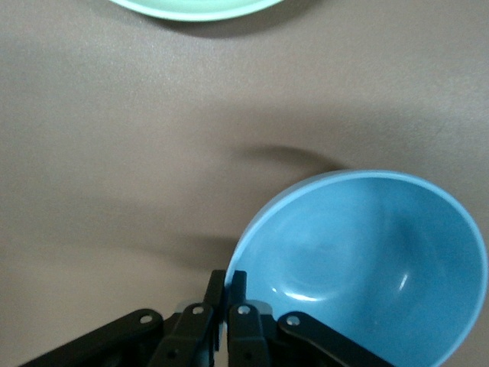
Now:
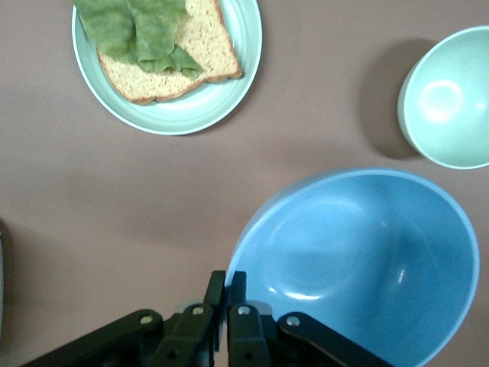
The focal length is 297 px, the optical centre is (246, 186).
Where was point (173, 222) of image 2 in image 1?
[197, 217]
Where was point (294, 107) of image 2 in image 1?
out of view
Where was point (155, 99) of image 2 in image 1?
out of view
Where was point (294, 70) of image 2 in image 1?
out of view
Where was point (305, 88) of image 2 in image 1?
out of view
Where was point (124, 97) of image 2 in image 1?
out of view
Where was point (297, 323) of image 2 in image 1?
on the gripper
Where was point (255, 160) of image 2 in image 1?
[369, 94]
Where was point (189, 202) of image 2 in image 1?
[229, 180]
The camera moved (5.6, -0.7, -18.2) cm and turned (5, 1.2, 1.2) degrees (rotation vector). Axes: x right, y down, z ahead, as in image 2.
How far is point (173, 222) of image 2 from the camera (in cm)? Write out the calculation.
In image 1: (197, 217)
Lens distortion: small
Without the rotation = (197, 217) rotated by (-5, -1.2, -1.2) degrees = (191, 245)
Disparity in y = 245 − 222 = 23 px
Pixels from centre = 245 − 186 = 59 px
Depth = (focal length × move down − pixels from centre × move ahead) ÷ disparity = (297 × (-0.7) − 59 × (-18.2)) ÷ 23 = (-207.9 − (-1073.8)) ÷ 23 = 865.9 ÷ 23 = 37.6 cm
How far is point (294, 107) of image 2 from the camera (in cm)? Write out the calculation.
In image 1: out of view, so can't triangulate
Estimated depth ≈ 34.6 cm
